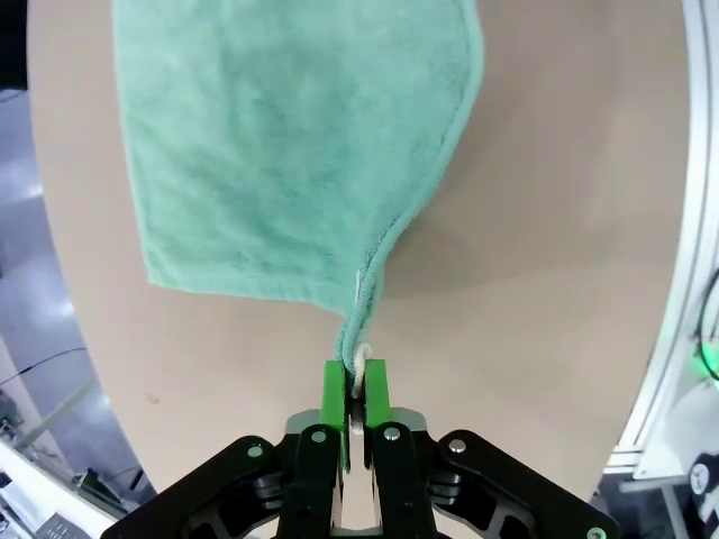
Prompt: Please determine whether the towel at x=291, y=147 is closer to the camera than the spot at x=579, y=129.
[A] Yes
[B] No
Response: [B]

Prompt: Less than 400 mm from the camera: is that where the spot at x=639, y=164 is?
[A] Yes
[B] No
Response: [A]

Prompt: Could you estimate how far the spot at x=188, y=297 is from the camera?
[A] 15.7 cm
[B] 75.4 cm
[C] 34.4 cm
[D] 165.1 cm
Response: [C]

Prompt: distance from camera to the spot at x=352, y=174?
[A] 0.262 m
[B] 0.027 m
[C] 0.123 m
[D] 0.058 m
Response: [A]

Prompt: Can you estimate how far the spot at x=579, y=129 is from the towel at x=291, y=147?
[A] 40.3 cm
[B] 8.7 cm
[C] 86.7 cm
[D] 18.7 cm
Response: [D]

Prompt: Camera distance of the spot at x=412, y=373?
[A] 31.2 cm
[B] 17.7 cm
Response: [A]

